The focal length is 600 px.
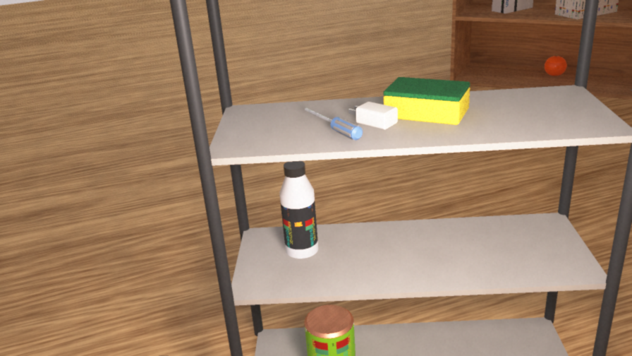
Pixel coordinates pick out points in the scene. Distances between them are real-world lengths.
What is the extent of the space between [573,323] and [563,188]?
0.26m

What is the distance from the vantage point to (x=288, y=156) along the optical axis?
2.313 ft

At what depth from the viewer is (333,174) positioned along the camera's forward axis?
1595 mm

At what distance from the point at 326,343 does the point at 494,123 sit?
1.283 ft

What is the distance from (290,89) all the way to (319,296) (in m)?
1.53

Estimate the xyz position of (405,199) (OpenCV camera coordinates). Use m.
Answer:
(0.215, 0.052, 1.448)

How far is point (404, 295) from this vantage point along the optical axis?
79.4 cm

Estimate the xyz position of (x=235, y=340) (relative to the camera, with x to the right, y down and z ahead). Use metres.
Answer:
(-0.110, 0.220, 0.823)

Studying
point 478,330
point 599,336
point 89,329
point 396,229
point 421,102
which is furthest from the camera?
point 89,329

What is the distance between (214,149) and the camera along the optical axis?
0.73 metres

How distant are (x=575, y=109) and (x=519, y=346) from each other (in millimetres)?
416

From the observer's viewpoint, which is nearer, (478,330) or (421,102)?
(421,102)

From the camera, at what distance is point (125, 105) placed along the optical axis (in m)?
2.20

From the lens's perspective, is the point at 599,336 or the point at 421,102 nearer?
the point at 421,102

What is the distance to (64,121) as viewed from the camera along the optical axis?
2.10m

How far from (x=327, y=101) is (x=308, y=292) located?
0.27 metres

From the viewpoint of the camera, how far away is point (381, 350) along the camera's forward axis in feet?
3.25

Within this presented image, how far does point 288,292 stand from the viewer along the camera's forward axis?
31.81 inches

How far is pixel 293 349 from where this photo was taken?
100.6 cm

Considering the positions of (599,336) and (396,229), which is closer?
(599,336)

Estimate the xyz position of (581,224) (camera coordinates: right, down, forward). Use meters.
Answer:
(0.571, 0.099, 1.301)

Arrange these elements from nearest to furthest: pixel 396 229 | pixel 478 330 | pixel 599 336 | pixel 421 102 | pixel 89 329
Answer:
pixel 421 102 → pixel 599 336 → pixel 396 229 → pixel 478 330 → pixel 89 329

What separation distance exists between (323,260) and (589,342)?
475mm
